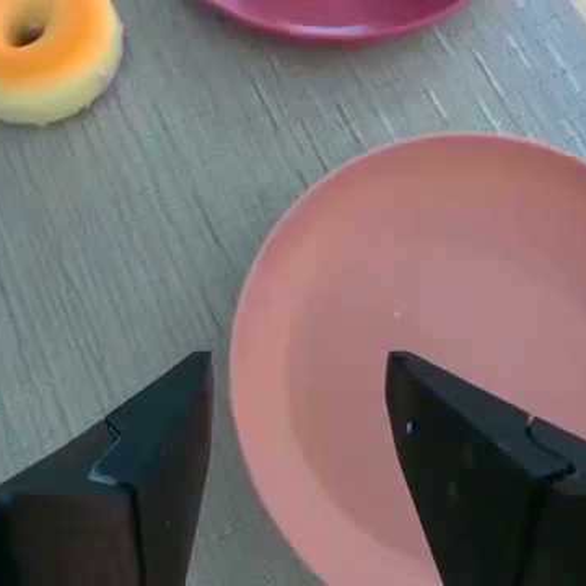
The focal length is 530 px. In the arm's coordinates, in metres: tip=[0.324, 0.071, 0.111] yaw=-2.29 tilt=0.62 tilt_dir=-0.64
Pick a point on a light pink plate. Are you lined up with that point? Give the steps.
Light pink plate: pixel (508, 344)
Where the gripper would land, going straight down: (302, 404)
Gap right in the picture ≈ 0.090 m
Gap up in the picture ≈ 0.025 m
Picture right, in the arm's axes = (cos(yaw), sin(yaw)) = (cos(-2.29), sin(-2.29)) = (-0.659, -0.752)
Picture up, in the arm's axes = (-sin(yaw), cos(yaw)) = (0.752, -0.659)
Move = gap right × picture right + gap up × picture up = 0.090 × (-0.659, -0.752) + 0.025 × (0.752, -0.659) = (-0.041, -0.084) m
New position = tip + move = (0.324, 0.071) + (-0.041, -0.084) = (0.283, -0.013) m
Length of the move = √((-0.041)² + (-0.084)²) = 0.093 m
Lined up (within 0.02 m)? 0.093 ≥ 0.02, so no
